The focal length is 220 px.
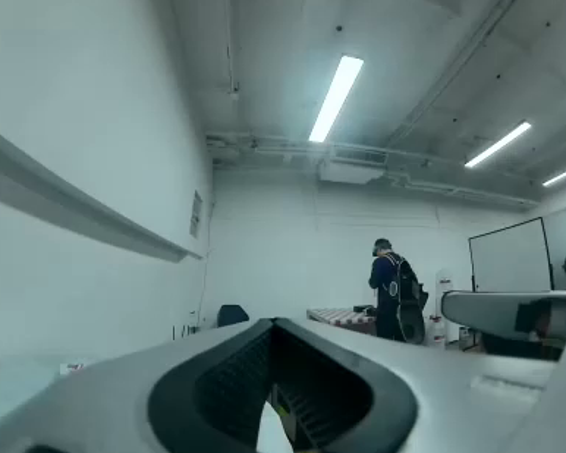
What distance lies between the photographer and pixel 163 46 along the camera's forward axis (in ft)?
3.96

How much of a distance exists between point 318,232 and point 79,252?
10.636 ft

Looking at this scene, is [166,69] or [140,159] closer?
[140,159]

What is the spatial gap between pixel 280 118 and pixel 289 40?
1123 mm

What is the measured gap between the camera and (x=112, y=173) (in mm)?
946

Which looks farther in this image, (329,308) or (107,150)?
(329,308)

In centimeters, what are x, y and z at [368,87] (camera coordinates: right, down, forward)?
(109.4, -171.0, 238.6)

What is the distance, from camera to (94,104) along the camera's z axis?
710 mm

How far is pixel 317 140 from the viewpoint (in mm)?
2602

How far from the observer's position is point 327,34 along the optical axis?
1.72 metres

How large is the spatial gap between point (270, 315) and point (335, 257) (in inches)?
54.91

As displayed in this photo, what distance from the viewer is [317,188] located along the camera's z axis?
3.88 meters

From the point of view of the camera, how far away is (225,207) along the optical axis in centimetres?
348.2

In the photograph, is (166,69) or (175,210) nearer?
(166,69)

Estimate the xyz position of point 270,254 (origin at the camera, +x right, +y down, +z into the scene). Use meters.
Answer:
(-0.191, 0.438, 3.433)

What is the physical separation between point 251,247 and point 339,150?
6.550 feet

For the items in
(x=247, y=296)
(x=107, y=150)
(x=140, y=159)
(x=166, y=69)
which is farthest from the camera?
(x=247, y=296)

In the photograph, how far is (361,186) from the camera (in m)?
4.07

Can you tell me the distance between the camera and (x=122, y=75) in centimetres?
85.6

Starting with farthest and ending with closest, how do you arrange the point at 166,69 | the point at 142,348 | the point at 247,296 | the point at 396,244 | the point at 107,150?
the point at 396,244 → the point at 247,296 → the point at 142,348 → the point at 166,69 → the point at 107,150

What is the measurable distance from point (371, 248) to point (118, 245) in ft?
12.09

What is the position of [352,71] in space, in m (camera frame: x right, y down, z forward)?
(0.607, -1.292, 1.583)

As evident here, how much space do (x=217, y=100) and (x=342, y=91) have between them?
1.39 meters
